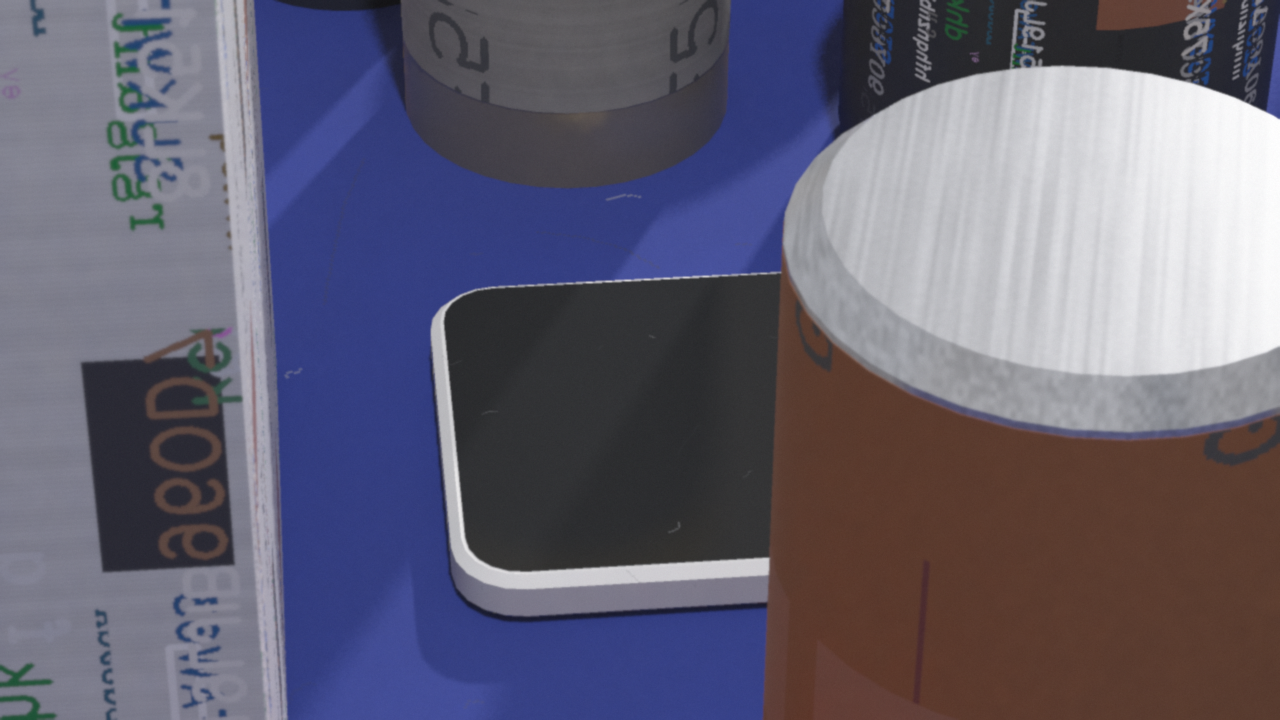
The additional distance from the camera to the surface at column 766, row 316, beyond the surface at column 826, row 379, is 7.2 inches.
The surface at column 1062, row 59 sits 22.2 inches from the camera.
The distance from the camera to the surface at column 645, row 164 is 23.9 inches.
